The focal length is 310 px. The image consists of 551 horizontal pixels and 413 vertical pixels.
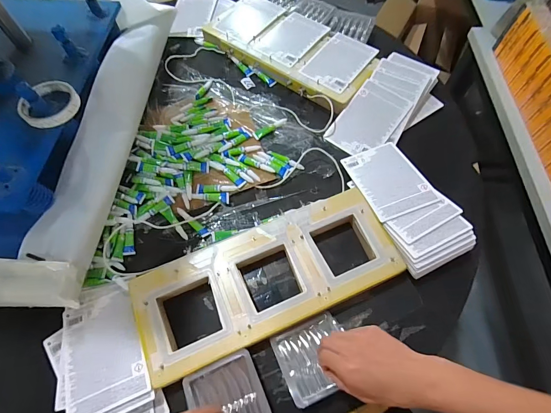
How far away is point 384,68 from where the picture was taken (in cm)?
68.2

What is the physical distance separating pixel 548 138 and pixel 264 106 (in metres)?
0.58

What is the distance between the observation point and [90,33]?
604 mm

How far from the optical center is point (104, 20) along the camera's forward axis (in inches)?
24.66

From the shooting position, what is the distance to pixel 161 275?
503mm

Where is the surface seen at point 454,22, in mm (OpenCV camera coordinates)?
(761, -782, 1309)

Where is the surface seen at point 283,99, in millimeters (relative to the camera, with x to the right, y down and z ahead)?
(20, -248, 716)

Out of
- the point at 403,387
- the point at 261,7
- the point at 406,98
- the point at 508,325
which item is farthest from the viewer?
the point at 508,325

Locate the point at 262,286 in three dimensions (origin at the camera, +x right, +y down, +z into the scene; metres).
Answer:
(-0.022, 0.138, 0.531)

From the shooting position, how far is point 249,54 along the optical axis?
0.73m

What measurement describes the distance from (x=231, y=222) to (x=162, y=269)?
5.73 inches

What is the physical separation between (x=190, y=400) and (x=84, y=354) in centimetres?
17.9

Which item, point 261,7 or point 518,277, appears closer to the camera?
point 261,7

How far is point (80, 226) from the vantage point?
1.624ft

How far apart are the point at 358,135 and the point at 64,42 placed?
57.5 centimetres

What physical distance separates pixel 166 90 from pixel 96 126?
229 mm

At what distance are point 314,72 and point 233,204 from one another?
0.36 metres

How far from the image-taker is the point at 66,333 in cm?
48.6

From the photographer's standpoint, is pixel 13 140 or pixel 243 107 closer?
pixel 13 140

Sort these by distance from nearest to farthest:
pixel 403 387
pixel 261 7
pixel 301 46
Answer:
pixel 403 387 < pixel 301 46 < pixel 261 7

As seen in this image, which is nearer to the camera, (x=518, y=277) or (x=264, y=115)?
(x=264, y=115)

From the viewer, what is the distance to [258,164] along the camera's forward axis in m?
0.62

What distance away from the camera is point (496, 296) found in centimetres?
127.8
